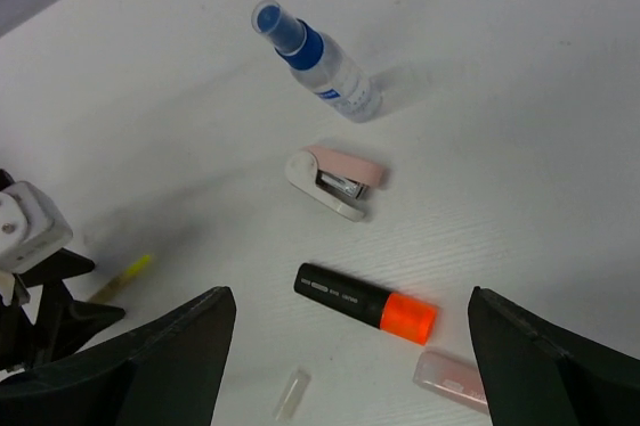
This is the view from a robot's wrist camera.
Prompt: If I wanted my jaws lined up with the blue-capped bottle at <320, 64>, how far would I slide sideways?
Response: Left: 0.017 m.

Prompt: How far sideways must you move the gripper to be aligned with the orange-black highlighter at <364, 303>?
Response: Right: 0.010 m.

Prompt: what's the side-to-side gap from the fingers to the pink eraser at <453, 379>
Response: Right: 0.067 m.

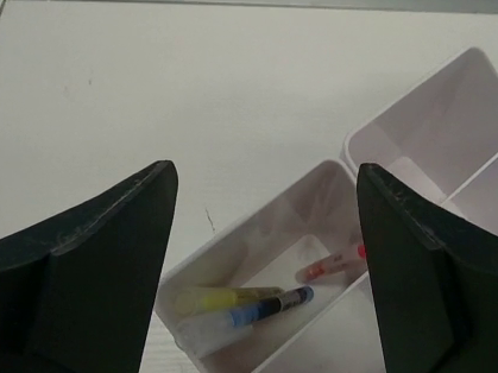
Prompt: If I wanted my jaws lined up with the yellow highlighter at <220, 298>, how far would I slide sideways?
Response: Left: 0.024 m.

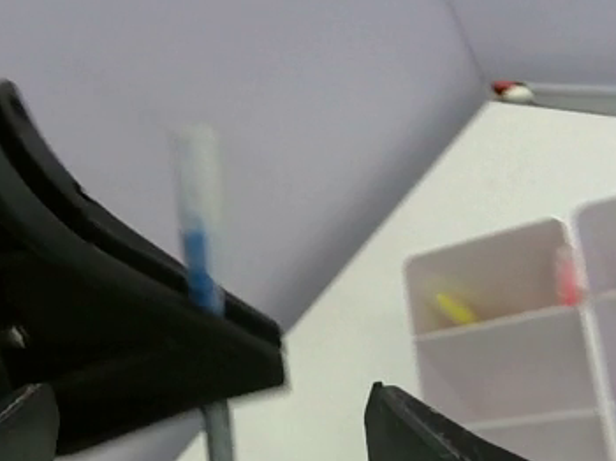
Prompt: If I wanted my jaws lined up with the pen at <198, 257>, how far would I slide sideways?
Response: Left: 0.003 m.

